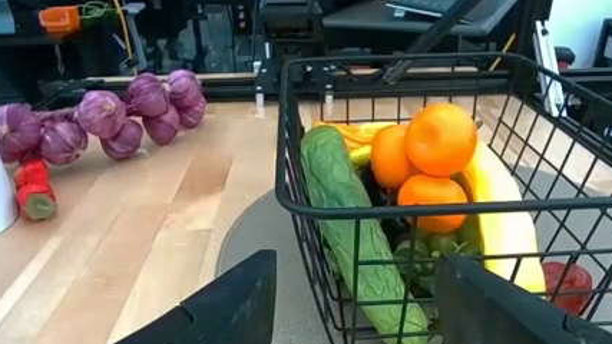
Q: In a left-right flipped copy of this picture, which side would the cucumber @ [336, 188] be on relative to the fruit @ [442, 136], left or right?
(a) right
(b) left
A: a
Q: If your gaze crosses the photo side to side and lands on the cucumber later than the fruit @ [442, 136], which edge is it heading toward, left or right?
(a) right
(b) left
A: b
